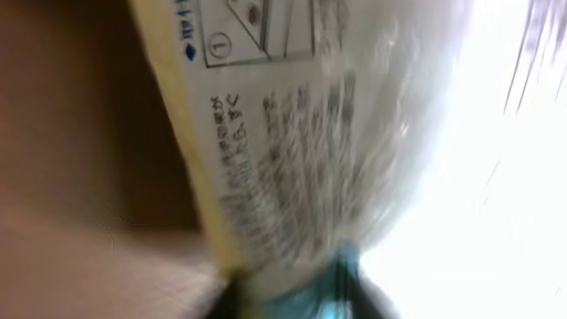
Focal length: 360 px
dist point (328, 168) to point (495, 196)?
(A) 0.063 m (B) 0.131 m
A
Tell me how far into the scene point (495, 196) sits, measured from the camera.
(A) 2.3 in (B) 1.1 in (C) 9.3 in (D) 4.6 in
D
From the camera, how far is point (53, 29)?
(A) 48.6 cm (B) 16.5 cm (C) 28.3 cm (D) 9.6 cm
D
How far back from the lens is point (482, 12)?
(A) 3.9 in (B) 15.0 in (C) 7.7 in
A
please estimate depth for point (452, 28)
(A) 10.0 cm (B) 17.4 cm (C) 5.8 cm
A
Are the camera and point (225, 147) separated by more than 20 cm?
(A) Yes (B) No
B
